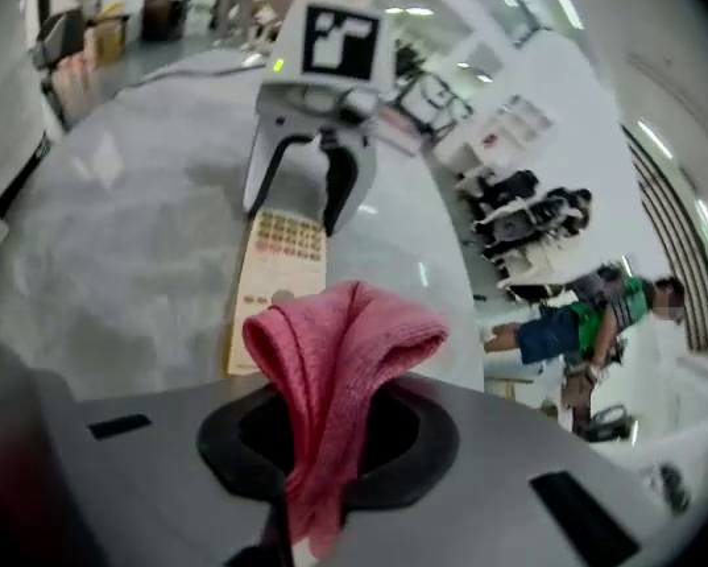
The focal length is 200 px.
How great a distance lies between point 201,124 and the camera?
16.9 centimetres

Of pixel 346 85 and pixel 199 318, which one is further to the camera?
pixel 199 318

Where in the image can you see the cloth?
(340, 350)

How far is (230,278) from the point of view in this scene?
0.489 ft

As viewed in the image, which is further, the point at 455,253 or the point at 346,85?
the point at 455,253

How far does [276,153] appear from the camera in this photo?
5.46 inches

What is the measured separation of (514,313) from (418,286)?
3155mm

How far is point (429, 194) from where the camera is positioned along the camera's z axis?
0.418 metres

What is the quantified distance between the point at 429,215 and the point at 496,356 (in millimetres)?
2250

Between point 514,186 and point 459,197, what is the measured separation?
0.849 m

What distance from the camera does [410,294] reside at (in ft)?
0.876

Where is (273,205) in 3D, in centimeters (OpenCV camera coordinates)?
(-8.7, -8.5, 19.4)

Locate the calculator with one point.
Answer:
(269, 282)

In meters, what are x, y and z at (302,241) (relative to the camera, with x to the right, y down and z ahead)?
(-0.048, -0.039, 0.179)

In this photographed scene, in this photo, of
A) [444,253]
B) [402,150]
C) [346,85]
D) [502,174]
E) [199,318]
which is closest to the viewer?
[346,85]

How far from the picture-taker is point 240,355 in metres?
0.124

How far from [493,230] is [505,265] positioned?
543 millimetres

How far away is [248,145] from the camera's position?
20.0 centimetres

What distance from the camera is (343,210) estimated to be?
18.9cm
